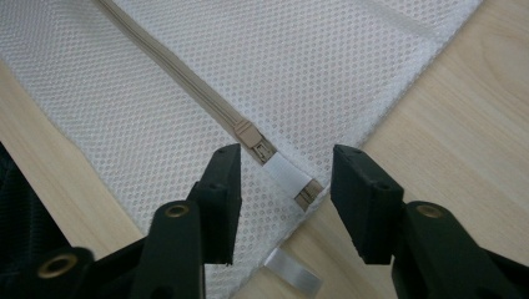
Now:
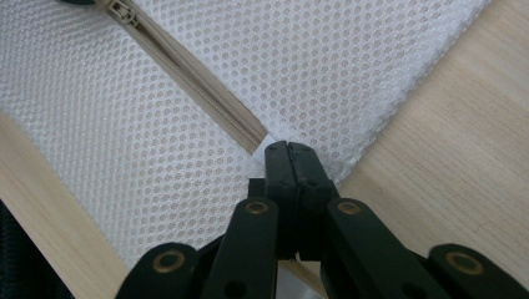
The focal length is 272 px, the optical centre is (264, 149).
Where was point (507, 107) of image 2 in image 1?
[440, 149]
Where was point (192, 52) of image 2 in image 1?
[216, 94]
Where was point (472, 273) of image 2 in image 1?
on the gripper
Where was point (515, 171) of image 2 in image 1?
[446, 194]
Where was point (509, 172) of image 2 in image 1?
[442, 195]
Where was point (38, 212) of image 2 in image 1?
[73, 213]
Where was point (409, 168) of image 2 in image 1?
hidden
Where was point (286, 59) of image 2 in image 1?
[287, 104]
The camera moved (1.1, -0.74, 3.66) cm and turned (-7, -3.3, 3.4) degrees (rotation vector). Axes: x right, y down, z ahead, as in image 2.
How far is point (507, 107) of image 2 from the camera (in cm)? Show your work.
In image 1: (440, 149)
Lens distortion: small
With the camera's turn undone = (440, 149) rotated by (7, 3.3, -3.4) degrees = (464, 103)
Parallax in x = 464 − 507 = -43 px
Pixels from centre = 464 − 264 = 200 px
Depth = (focal length × move right − pixels from centre × move ahead) ÷ parallax = (272 × 1.1 − 200 × 3.66) ÷ (-43) = (299.2 − 732) ÷ (-43) = -432.8 ÷ (-43) = 10.1 cm
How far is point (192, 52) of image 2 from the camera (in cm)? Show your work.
In image 1: (216, 94)
Lens distortion: small
With the camera's turn undone = (216, 94) rotated by (7, 3.3, -3.4) degrees = (226, 62)
Parallax in x = 226 − 192 = 34 px
Pixels from centre = 226 − 264 = -38 px
Depth = (focal length × move right − pixels from centre × move ahead) ÷ parallax = (272 × 1.1 − (-38) × 3.66) ÷ 34 = (299.2 − (-139.08)) ÷ 34 = 438.28 ÷ 34 = 12.9 cm
